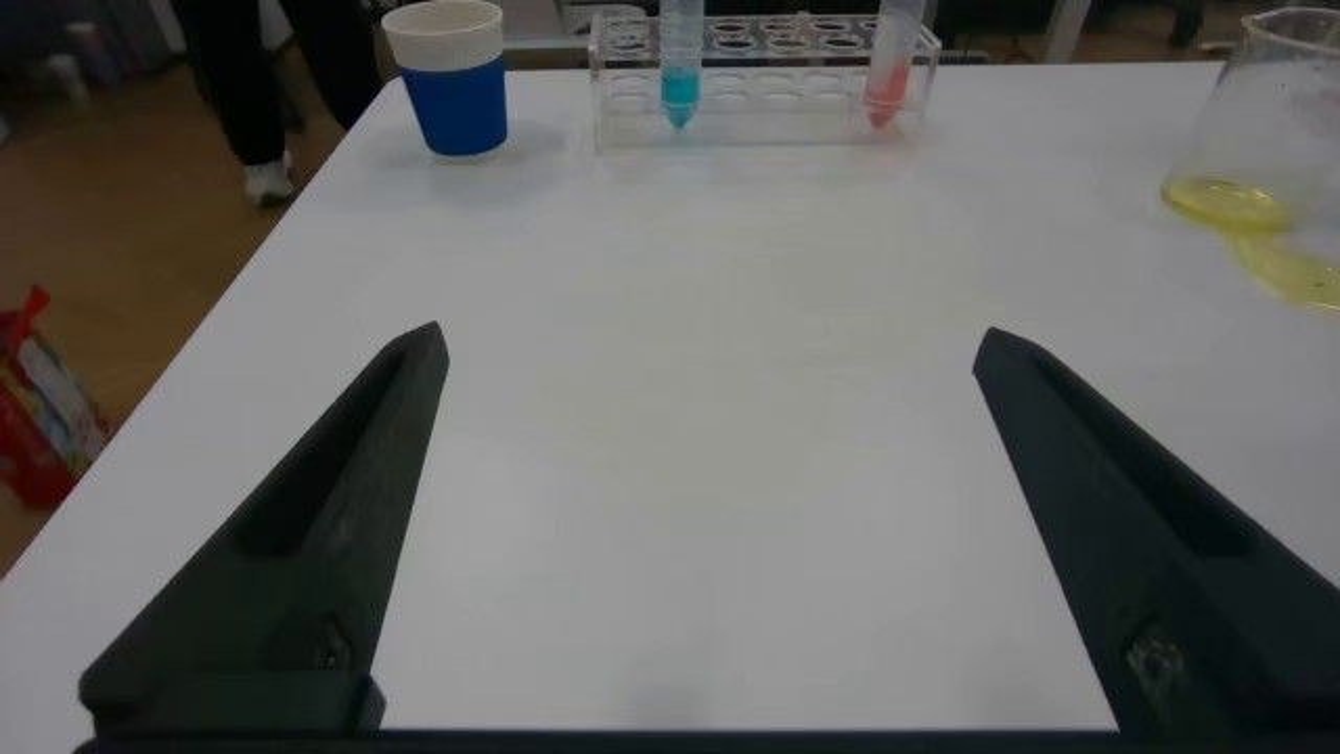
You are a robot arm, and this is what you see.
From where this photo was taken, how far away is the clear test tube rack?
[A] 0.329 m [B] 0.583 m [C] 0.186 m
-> [B] 0.583 m
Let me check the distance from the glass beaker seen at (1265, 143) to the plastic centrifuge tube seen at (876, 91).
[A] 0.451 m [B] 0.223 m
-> [B] 0.223 m
